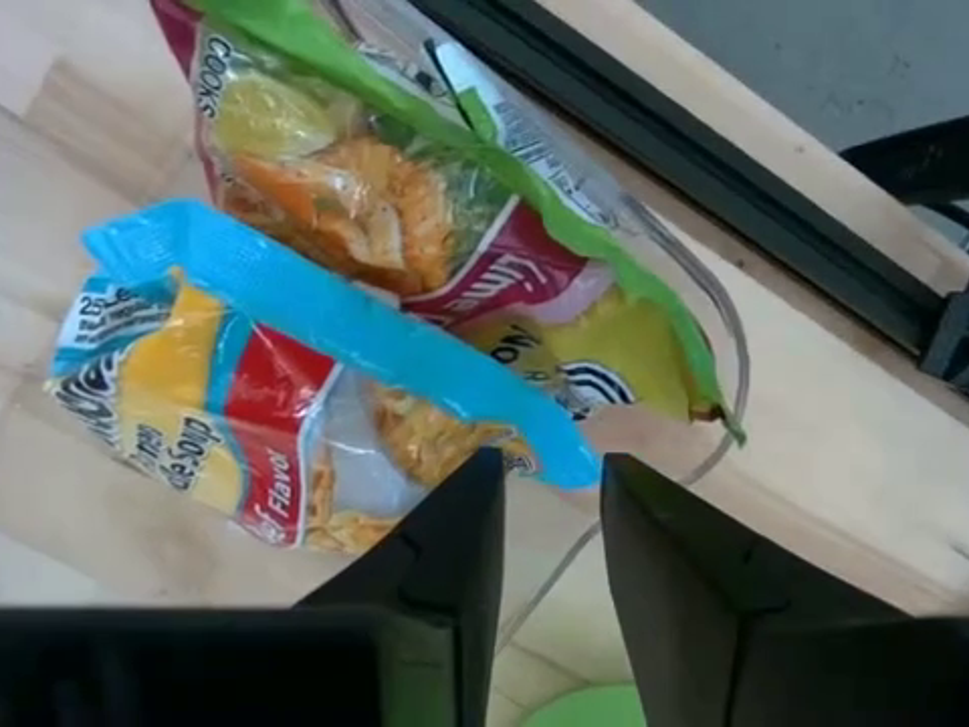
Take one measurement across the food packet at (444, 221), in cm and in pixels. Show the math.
Actual span ≈ 3.9 cm
Edges: (400, 297), (508, 113)
Span in the image = sqrt((508 - 400)^2 + (297 - 113)^2) = 213 px
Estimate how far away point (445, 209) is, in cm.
11.1
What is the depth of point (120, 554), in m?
0.239
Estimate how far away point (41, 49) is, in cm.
20.9
